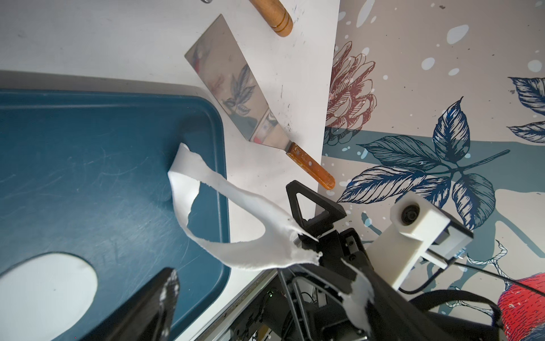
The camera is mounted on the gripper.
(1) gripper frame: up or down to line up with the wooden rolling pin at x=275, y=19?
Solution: up
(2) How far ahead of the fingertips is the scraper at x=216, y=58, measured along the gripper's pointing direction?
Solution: 19.5 centimeters
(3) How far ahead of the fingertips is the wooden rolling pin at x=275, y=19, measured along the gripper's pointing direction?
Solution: 25.6 centimeters
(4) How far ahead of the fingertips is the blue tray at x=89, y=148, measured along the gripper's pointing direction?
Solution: 7.7 centimeters
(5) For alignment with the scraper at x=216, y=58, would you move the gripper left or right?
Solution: left
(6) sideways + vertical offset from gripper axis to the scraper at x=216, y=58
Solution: left: 6.2 centimeters; up: 9.2 centimeters
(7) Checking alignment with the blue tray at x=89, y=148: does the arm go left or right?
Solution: left
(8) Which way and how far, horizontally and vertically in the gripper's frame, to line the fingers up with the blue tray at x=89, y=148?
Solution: left: 14.0 centimeters; up: 3.2 centimeters
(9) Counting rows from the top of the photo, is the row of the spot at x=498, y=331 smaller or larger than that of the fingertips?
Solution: larger
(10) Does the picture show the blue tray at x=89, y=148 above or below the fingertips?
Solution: above
